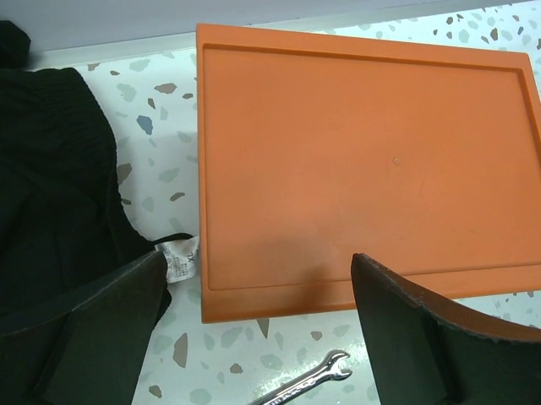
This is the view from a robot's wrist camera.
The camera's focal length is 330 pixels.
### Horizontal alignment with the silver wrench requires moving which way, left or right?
Right.

